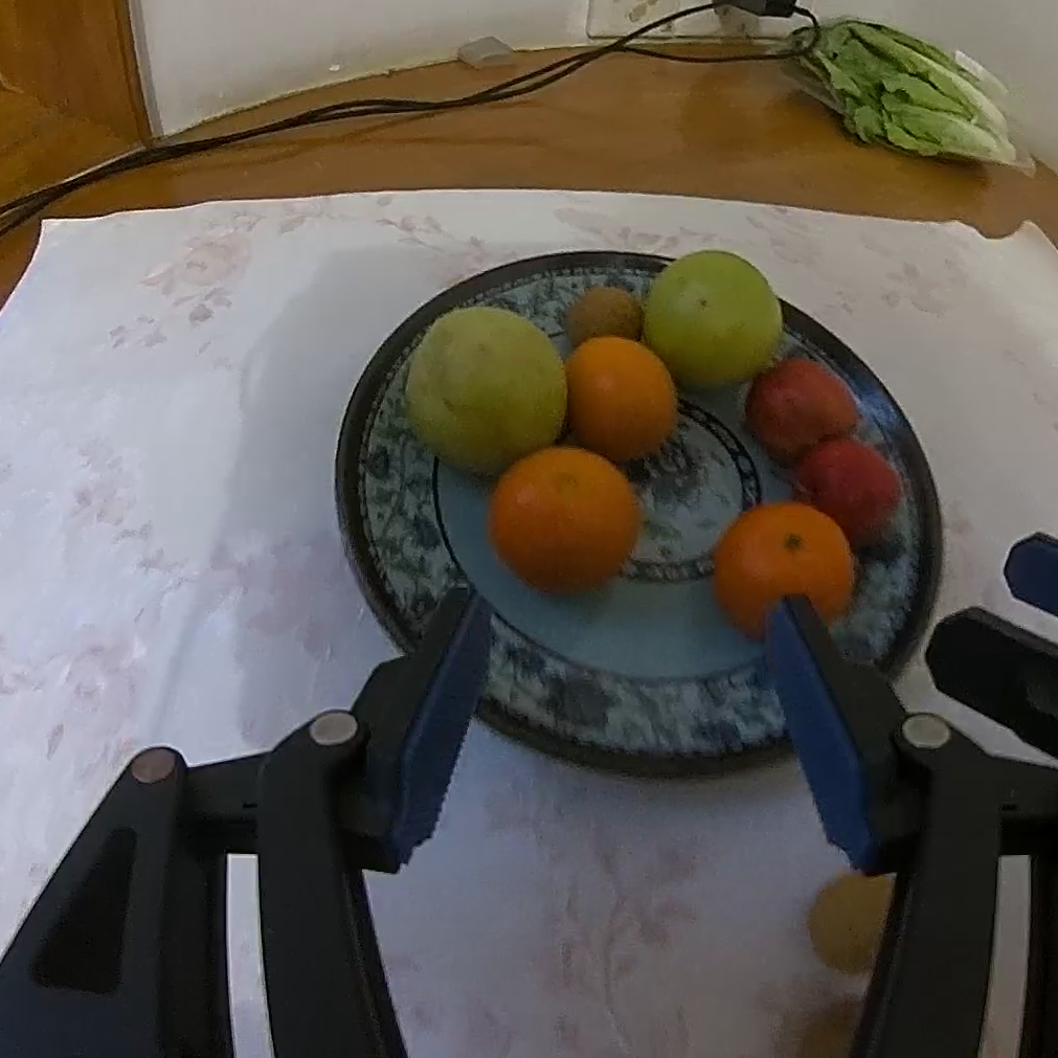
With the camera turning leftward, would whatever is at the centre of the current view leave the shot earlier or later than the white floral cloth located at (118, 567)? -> Earlier.
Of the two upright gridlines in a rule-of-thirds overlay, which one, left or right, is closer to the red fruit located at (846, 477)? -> Right.
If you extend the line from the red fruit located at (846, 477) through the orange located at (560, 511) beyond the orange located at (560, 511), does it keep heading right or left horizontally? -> Left.
